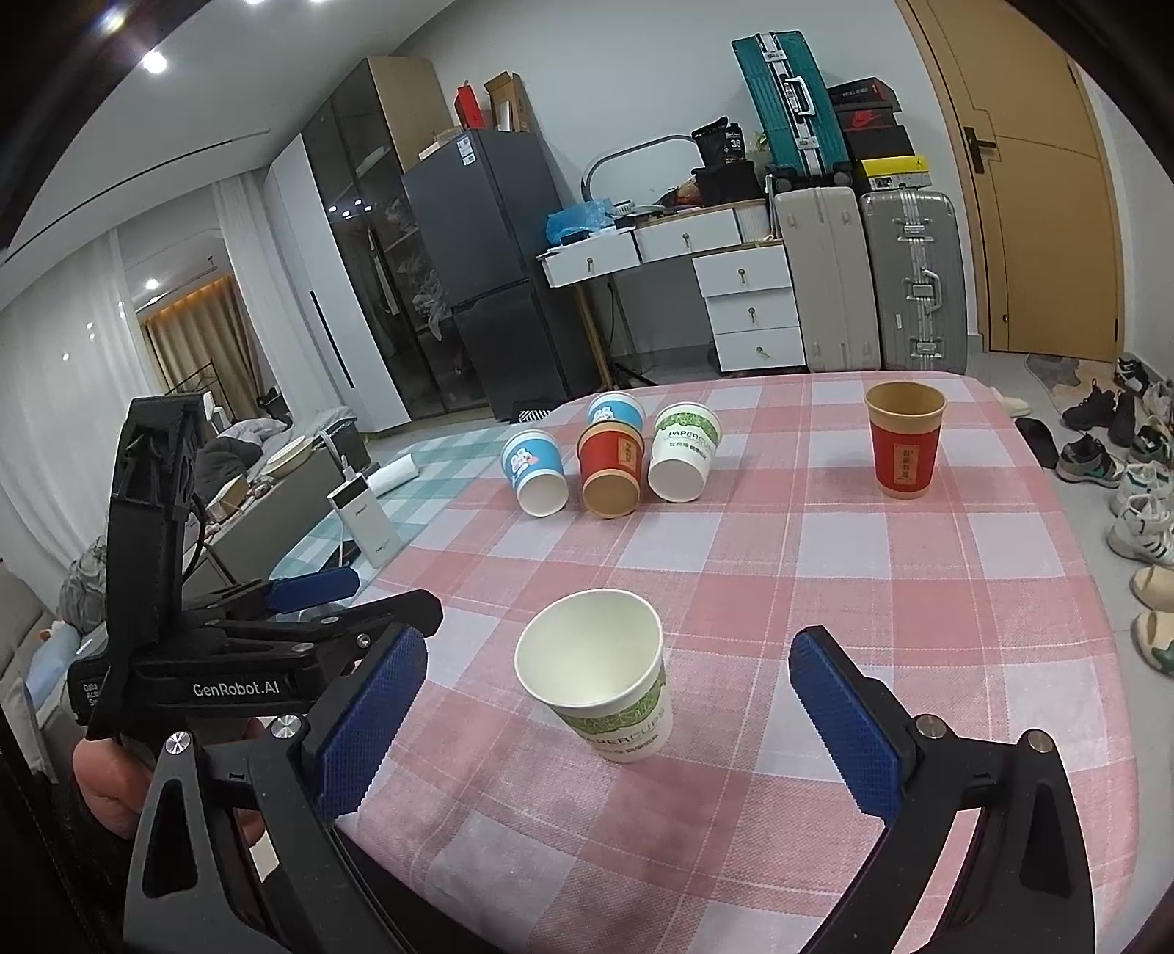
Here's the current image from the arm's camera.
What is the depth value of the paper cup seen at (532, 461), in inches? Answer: The camera is 18.9 in from the paper cup seen at (532, 461).
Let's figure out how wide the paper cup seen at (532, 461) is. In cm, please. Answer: I'd put it at 6.1 cm.
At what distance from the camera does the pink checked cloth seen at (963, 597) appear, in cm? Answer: I'd estimate 23.5 cm.
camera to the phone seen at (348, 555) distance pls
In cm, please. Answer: That's 76.9 cm.
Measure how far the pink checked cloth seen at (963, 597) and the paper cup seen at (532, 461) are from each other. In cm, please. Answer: Close to 42.3 cm.
